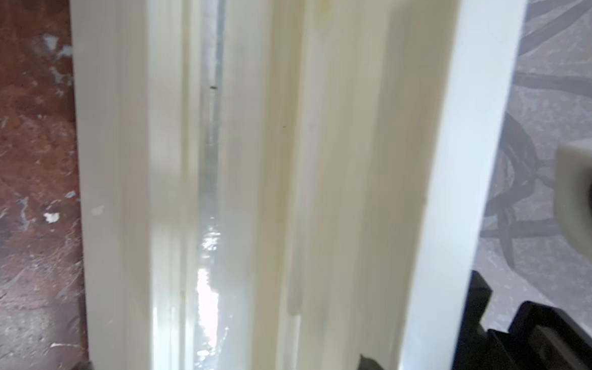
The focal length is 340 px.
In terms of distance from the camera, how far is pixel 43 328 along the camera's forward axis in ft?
0.473

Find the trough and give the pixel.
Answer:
(119, 146)

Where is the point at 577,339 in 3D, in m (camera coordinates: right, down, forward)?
(0.103, 0.055, 0.155)

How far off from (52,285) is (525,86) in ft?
2.427

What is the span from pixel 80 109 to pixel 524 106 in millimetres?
708

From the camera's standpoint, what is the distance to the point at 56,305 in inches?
5.80

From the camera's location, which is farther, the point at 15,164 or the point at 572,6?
the point at 572,6

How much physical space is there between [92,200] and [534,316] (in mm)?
199

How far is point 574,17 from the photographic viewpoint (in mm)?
631

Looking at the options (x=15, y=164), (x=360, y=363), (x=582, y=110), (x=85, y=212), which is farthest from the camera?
(x=582, y=110)

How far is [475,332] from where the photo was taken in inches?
6.80

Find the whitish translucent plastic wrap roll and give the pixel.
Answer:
[214,303]

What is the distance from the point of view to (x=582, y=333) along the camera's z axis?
0.158m

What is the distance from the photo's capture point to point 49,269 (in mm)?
142

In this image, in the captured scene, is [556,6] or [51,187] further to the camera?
[556,6]

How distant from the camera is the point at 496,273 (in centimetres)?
68.6

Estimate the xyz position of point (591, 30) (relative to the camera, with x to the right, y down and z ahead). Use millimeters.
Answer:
(432, -218, 621)

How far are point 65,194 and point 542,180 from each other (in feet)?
2.332

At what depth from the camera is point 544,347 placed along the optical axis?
0.159 meters
